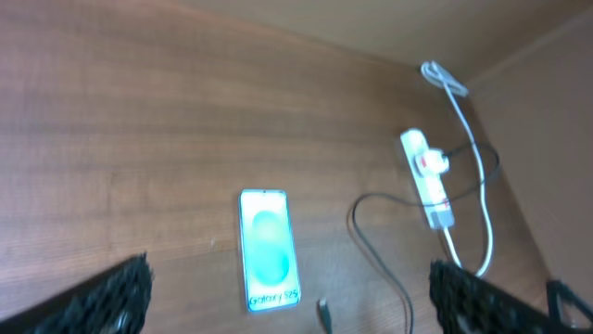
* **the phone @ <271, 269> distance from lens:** 37 cm
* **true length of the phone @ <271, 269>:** 15 cm
